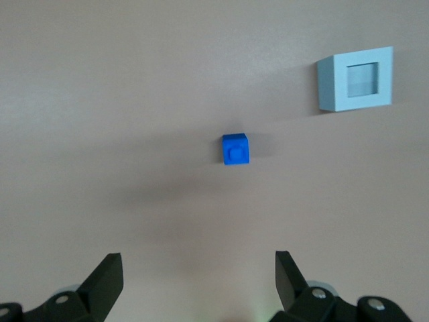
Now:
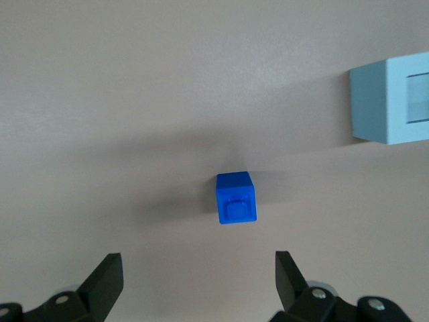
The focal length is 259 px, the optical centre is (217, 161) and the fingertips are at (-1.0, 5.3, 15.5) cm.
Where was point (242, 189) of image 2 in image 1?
[240, 140]
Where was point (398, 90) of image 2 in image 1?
[341, 75]
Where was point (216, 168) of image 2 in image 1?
[222, 130]
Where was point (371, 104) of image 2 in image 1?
[327, 85]
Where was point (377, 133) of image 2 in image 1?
[330, 104]
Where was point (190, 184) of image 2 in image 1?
[203, 143]
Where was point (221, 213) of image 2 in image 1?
[225, 156]
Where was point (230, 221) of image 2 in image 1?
[232, 162]
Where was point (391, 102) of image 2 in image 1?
[336, 83]
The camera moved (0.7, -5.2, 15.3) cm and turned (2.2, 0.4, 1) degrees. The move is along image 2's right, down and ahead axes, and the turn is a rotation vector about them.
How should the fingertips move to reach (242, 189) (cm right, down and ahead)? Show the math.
Same point in image 1: (240, 140)
Lens distortion: small
Corrected for the turn = (240, 140) rotated by (-2.2, -0.4, -1) degrees = (238, 150)
Disparity in y = 150 - 189 = -39 px
Pixels from centre = 150 - 161 = -11 px
Depth = (focal length · move down - pixels from centre · move ahead) / disparity = (259 · (-5.2) - (-11) · 15.3) / (-39) = (-1346.8 - (-168.3)) / (-39) = -1178.5 / (-39) = 30.2 cm
Right of the camera = (x - centre x) · depth / focal length = (242 - 217) · 30.2 / 259 = 2.9 cm
Down from the camera = (y - centre y) · depth / focal length = (189 - 161) · 30.2 / 259 = 3.3 cm
Offset = (right, down, depth) - fingertips = (2.9, 3.3, 30.2) - (-1.0, 5.3, 15.5) = (3.9, -2.0, 14.7) cm
Would closing now pinch that exact spot? no
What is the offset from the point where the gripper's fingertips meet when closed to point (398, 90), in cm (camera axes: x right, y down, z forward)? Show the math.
Same point in image 1: (341, 75)
Lens distortion: small
Corrected for the turn = (341, 75) rotated by (-2.2, -0.4, -1) degrees = (336, 84)
Disparity in x = 336 - 398 = -62 px
Pixels from centre = 336 - 217 = 119 px
Depth = (focal length · move right - pixels from centre · move ahead) / disparity = (259 · 0.7 - 119 · 15.3) / (-62) = (181.3 - 1820.7) / (-62) = -1639.4 / (-62) = 26.4 cm
Right of the camera ≈ 18.7 cm
Down from the camera ≈ -7.4 cm
Offset = (right, down, depth) - fingertips = (18.7, -7.4, 26.4) - (-1.0, 5.3, 15.5) = (19.7, -12.7, 10.9) cm
Would closing now pinch that exact spot? no
